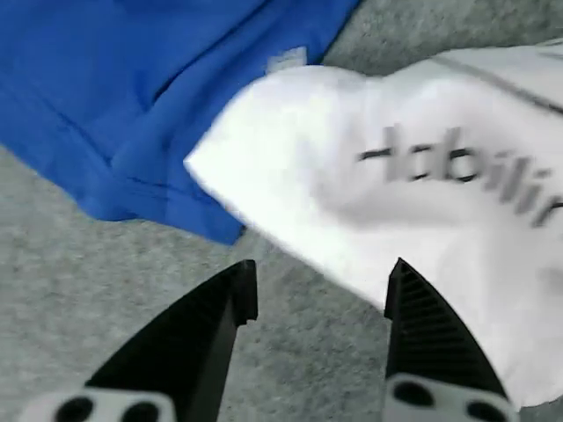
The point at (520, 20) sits 6.8 in from the camera.
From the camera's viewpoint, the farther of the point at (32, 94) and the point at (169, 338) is the point at (32, 94).
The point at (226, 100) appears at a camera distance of 6.9 in.
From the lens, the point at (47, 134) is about 7.0 in away.
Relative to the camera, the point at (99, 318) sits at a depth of 8.6 in.
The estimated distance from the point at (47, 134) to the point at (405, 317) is 6.5 in.
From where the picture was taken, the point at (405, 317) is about 4.0 in away.
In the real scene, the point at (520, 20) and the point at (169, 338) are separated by 7.5 in, point to point.
